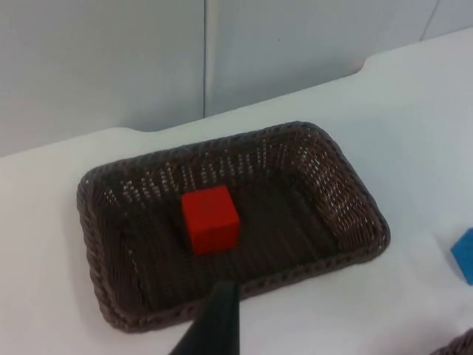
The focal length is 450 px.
In reality, the red cube at (211,216) is 2.0 inches wide.
Straight-line distance, the red cube at (211,216) to the blue cube at (462,258): 11.4 inches.
Looking through the camera, the blue cube at (462,258) is about 20.3 inches away.
From the viewpoint of this photo, the red cube at (211,216) is 17.9 inches away.
